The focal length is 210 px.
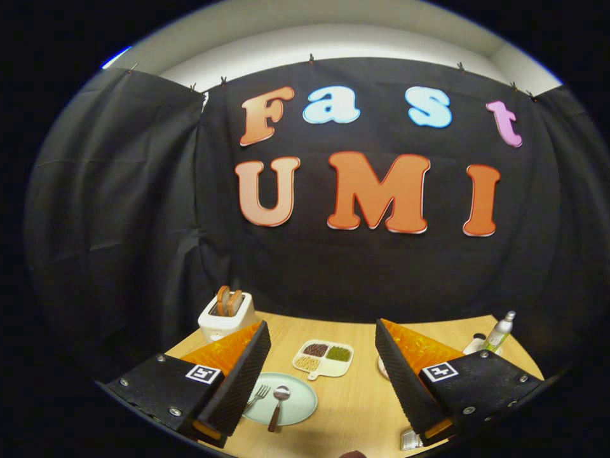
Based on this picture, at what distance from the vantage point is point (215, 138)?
89.1cm

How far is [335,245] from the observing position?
0.771 metres

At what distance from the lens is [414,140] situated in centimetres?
60.3

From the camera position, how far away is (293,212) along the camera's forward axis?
0.805 metres

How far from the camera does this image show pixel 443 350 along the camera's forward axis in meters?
0.076

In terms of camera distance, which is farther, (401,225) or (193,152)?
(193,152)

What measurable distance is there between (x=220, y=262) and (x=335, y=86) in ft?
3.532

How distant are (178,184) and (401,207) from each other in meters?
1.000

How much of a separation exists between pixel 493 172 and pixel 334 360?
918 mm

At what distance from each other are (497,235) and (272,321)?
3.152 feet

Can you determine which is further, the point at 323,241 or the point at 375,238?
the point at 323,241

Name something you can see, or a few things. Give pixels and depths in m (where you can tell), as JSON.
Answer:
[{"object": "pale green plate", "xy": [299, 407]}, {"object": "white toaster", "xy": [224, 322], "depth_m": 0.446}, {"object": "table", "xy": [357, 401]}, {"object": "fork", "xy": [258, 395]}, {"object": "spray bottle", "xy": [499, 332]}, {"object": "white divided dish", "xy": [323, 357], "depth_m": 0.482}]

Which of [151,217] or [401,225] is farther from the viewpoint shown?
[151,217]

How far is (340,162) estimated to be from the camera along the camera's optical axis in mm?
704

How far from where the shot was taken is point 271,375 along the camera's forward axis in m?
0.388

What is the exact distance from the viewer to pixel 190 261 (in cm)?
92.4

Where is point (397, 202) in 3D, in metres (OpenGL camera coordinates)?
(0.315, 0.107, -0.662)

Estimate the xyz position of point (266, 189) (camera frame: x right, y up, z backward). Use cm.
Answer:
(-15.9, 18.3, -83.0)
